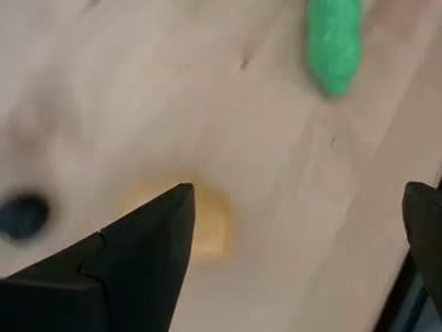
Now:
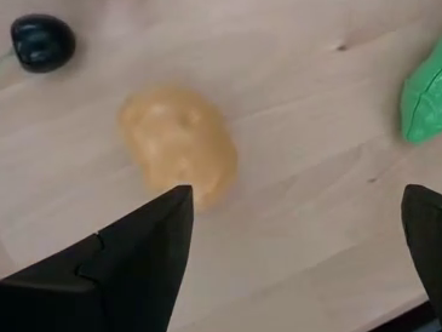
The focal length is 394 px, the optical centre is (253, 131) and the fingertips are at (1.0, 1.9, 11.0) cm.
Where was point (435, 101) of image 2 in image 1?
[334, 56]
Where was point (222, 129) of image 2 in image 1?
[202, 183]
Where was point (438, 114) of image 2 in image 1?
[343, 64]
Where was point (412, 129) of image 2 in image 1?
[334, 85]
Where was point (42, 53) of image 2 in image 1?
[27, 224]
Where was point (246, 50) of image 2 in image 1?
[178, 113]
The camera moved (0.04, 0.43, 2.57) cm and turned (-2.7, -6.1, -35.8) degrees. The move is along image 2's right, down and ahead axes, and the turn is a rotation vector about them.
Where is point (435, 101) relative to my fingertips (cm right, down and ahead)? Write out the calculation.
In image 1: (334, 56)
Lens distortion: small
With the camera's turn undone = (334, 56) rotated by (2.7, 6.1, 35.8) degrees = (413, 112)
Parallax in x = 413 − 435 = -22 px
Pixels from centre = 413 − 253 = 160 px
Depth = (focal length × move right − pixels from centre × move ahead) ÷ parallax = (394 × 0.04 − 160 × 2.57) ÷ (-22) = (15.76 − 411.2) ÷ (-22) = -395.44 ÷ (-22) = 18.0 cm
Right of the camera = (x − centre x) × depth ÷ focal length = (435 − 253) × 18.0 ÷ 394 = 8.3 cm
Down from the camera = (y − centre y) × depth ÷ focal length = (101 − 131) × 18.0 ÷ 394 = -1.4 cm
From the fingertips = (right, down, depth) − fingertips = (8.3, -1.4, 18.0) − (1.0, 1.9, 11.0) = (7.3, -3.3, 7.0) cm
Would the fingertips close on that exact spot? no
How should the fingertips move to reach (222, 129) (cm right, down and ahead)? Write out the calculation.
In image 1: (202, 183)
Lens distortion: small
With the camera's turn undone = (202, 183) rotated by (2.7, 6.1, 35.8) degrees = (227, 138)
Parallax in y = 138 − 129 = 9 px, too small to triangulate
Depth ≈ 16.4 cm
Right of the camera = (x − centre x) × depth ÷ focal length = (222 − 253) × 16.4 ÷ 394 = -1.3 cm
Down from the camera = (y − centre y) × depth ÷ focal length = (129 − 131) × 16.4 ÷ 394 = -0.1 cm
From the fingertips = (right, down, depth) − fingertips = (-1.3, -0.1, 16.4) − (1.0, 1.9, 11.0) = (-2.3, -2.0, 5.4) cm
Would the fingertips close on that exact spot? no
